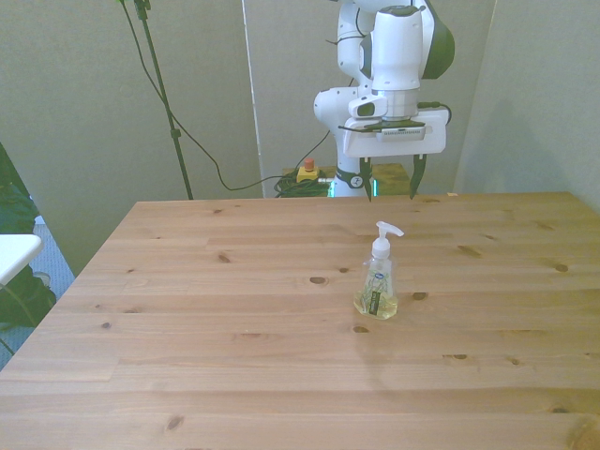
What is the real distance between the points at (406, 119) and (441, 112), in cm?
7.2
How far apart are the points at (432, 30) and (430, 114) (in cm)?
16.1
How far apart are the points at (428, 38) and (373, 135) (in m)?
0.202
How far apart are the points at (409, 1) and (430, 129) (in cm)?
29.4
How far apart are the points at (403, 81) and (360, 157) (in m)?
0.161
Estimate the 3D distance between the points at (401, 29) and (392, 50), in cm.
3.3
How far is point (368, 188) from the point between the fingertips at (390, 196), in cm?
5.4
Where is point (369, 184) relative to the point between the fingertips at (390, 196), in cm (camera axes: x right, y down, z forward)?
-4.8, -2.3, -2.4
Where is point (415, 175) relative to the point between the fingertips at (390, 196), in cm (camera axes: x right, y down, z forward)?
4.3, -3.9, -3.4
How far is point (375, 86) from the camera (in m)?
0.672
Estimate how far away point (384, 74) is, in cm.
64.8
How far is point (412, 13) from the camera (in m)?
0.609
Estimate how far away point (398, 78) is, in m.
0.642
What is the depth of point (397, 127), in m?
0.705
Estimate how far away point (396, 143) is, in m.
0.716
